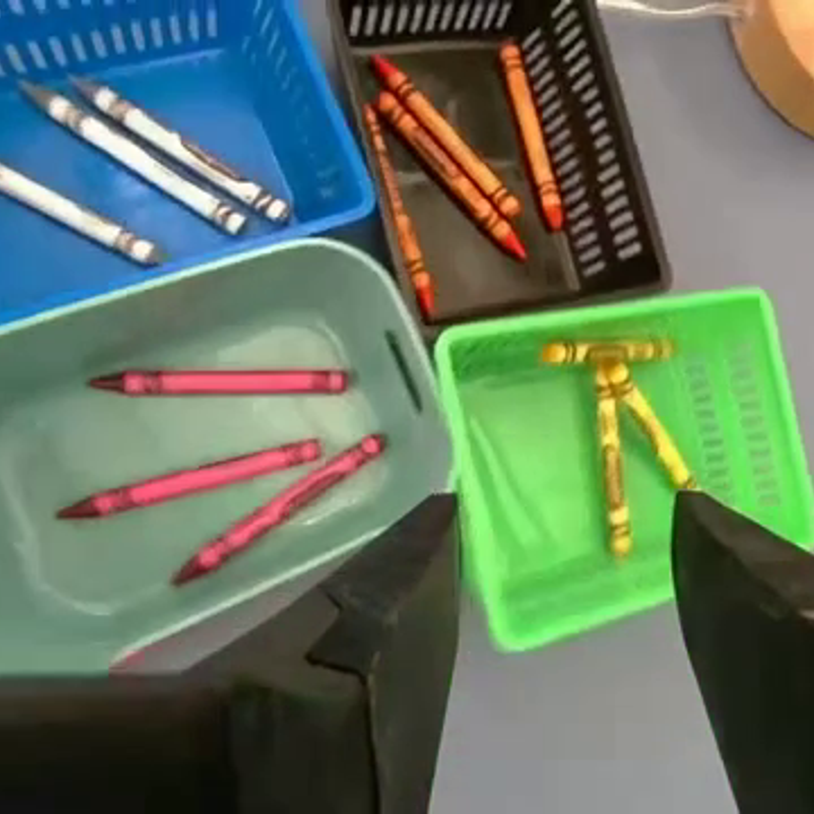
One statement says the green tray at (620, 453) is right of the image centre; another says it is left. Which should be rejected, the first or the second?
The second
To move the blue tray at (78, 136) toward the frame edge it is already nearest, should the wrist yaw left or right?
Right
